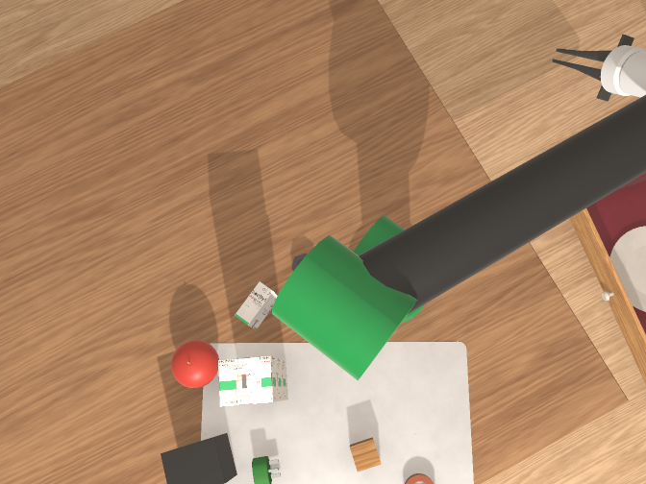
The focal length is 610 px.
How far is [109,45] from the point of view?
1.24 metres

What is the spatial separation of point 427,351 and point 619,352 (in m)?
1.00

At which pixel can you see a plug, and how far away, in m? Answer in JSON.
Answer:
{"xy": [263, 470], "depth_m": 0.997}

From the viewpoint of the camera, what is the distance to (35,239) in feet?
3.78

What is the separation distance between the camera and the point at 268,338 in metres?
1.08

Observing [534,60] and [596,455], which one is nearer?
[596,455]

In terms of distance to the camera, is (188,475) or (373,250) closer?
(373,250)

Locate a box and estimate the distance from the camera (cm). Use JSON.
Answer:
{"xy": [252, 380], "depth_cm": 87.5}

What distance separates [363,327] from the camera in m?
0.60

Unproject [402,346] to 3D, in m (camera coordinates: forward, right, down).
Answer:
(1.069, 0.139, 0.183)

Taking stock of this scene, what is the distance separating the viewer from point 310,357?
42.23 inches

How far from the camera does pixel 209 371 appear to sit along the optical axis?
1016mm

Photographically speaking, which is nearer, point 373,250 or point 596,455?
point 373,250

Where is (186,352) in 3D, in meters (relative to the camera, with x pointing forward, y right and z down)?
(1.015, -0.227, 0.184)

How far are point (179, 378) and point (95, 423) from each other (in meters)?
0.19

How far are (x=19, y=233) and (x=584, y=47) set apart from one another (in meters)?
1.78

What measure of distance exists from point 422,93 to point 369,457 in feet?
2.21

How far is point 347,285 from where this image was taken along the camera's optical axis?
2.005 feet

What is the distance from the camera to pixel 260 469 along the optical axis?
3.273ft

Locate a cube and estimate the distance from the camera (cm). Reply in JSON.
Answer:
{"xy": [364, 454], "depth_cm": 99.2}
